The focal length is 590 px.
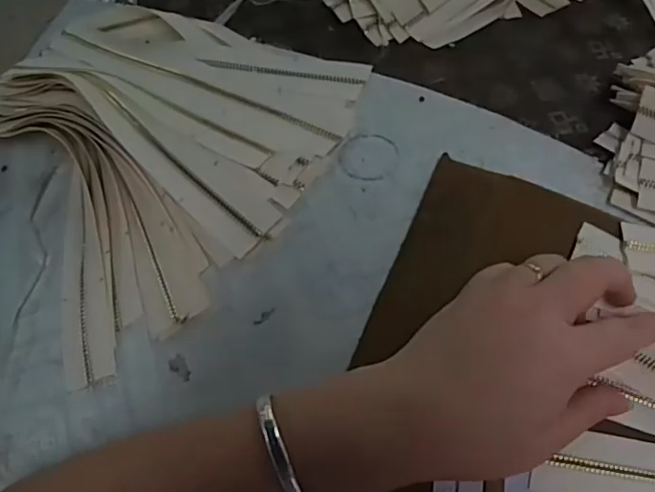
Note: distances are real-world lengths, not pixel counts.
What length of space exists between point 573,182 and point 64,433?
32.3 centimetres

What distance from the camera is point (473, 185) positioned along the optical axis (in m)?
0.328

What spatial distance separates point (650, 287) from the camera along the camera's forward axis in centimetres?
27.8

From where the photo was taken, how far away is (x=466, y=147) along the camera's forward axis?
0.349 metres

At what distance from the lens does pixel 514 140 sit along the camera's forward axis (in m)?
0.352

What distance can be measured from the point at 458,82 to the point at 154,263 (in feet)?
0.737

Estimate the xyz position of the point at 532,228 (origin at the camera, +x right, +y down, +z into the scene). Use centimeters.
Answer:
(11.0, -1.1, 30.7)

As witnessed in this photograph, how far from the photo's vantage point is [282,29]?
41.8cm

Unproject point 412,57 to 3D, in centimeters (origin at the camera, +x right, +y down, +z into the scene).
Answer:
(5.1, -13.3, 39.8)

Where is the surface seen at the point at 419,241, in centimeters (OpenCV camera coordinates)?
(5.0, -0.2, 31.7)

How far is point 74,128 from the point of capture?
0.364 meters

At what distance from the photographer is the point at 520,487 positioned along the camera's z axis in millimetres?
237

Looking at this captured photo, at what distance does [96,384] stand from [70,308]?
50mm

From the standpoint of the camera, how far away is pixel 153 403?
0.940 ft

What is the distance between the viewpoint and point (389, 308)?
0.296m
